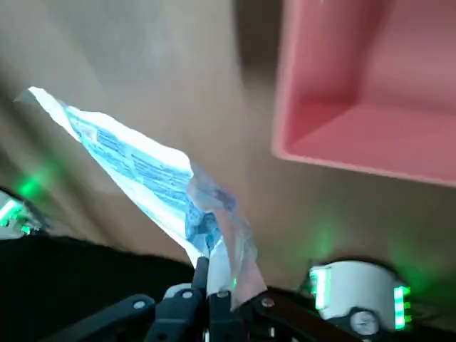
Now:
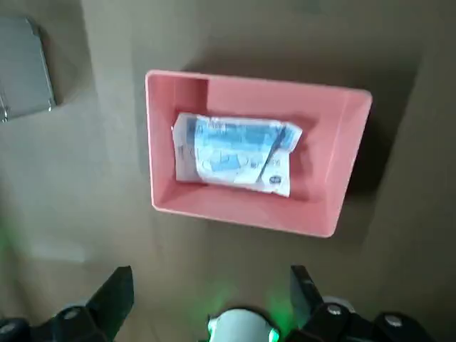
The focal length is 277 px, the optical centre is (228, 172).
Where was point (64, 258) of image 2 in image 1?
hidden
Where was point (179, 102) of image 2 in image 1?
out of view
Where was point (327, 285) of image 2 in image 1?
out of view
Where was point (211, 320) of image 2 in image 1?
[315, 267]
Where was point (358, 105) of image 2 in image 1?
out of view
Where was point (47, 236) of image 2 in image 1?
hidden
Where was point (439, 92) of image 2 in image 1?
out of view
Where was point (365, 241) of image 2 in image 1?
out of view
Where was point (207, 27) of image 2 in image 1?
out of view
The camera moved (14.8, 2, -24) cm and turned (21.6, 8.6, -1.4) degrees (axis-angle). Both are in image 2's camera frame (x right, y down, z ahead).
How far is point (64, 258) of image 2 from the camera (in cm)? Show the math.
Match in image 1: hidden, so can't triangulate
Depth by eye: about 76.3 cm
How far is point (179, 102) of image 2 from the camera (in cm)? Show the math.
Match in image 1: out of view, so can't triangulate
Depth by eye: about 51.4 cm
